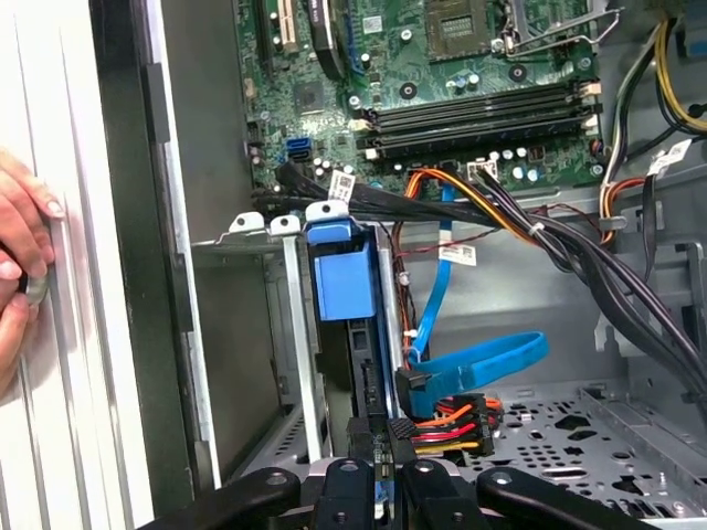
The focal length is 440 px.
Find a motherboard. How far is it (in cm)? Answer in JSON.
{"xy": [373, 91], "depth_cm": 31.3}
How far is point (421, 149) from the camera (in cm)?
29.4
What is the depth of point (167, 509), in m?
0.172
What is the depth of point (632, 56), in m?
0.297
